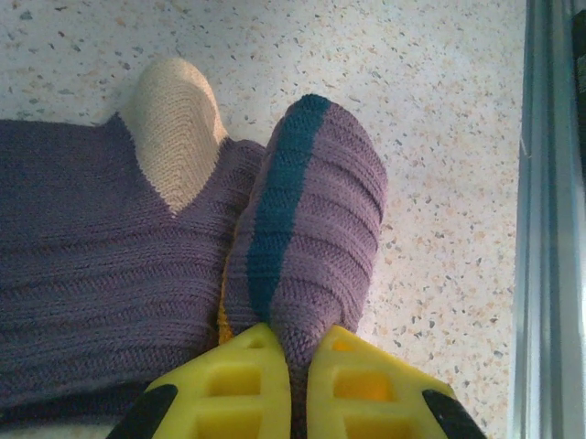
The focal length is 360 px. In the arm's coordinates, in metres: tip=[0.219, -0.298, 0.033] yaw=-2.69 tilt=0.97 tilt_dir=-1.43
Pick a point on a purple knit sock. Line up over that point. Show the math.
Purple knit sock: at (302, 256)
Spot straight below the gripper: (268, 355)
Gap right in the picture ≈ -0.006 m, ignoring height (the point only appears right of the landing spot because of the viewpoint)
Gap up in the picture ≈ 0.020 m
Picture right, in the arm's axes = (cos(yaw), sin(yaw)) = (cos(-2.69), sin(-2.69)) = (-0.900, -0.436)
Picture up, in the arm's axes = (-sin(yaw), cos(yaw)) = (0.436, -0.900)
Move = gap right × picture right + gap up × picture up = -0.006 × (-0.900, -0.436) + 0.020 × (0.436, -0.900) = (0.014, -0.015) m
Target = tip + move = (0.219, -0.298) + (0.014, -0.015) = (0.233, -0.313) m
Length of the move = √(0.014² + (-0.015)²) = 0.021 m
Lined up before moving (within 0.02 m)? 0.021 ≥ 0.02, so no
